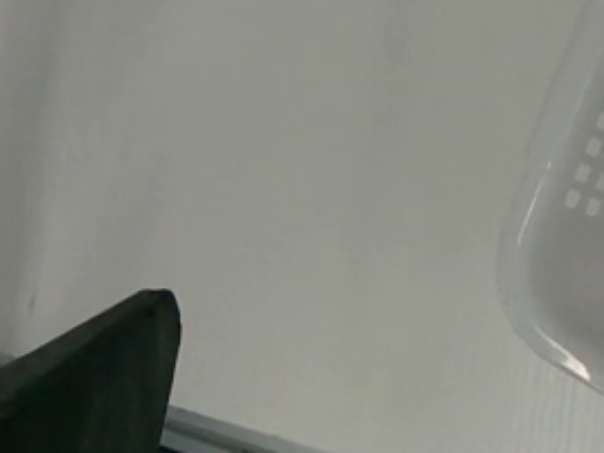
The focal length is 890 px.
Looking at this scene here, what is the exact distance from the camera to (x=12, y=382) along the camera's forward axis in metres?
0.106

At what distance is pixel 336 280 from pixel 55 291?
9.64 inches

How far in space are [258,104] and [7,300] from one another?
10.34 inches

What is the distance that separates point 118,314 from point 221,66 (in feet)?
1.473

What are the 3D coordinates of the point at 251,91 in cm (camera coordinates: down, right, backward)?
(-8.3, -3.0, -54.8)

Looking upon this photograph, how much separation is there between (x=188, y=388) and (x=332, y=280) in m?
0.125

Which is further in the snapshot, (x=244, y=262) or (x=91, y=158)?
(x=91, y=158)

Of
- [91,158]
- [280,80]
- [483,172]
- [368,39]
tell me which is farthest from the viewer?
[91,158]

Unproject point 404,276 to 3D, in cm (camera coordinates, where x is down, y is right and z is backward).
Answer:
(2.6, 5.5, -46.4)

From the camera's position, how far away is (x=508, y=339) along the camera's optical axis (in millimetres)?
422

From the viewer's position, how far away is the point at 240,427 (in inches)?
20.73

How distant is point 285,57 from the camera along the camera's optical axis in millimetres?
533

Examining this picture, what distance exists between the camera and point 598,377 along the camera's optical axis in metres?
0.284

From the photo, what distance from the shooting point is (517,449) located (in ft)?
1.357

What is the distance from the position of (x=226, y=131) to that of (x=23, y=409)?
466 mm

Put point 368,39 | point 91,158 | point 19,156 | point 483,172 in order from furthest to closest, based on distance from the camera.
point 19,156 → point 91,158 → point 368,39 → point 483,172

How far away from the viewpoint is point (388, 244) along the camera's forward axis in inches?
18.59

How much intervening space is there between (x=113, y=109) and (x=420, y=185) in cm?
25.9

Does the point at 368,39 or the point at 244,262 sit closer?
the point at 368,39

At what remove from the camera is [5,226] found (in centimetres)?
69.3

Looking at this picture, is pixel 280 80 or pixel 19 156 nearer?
pixel 280 80

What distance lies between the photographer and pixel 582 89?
0.988ft

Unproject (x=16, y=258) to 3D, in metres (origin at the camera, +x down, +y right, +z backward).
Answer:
(0.022, -0.204, -0.680)
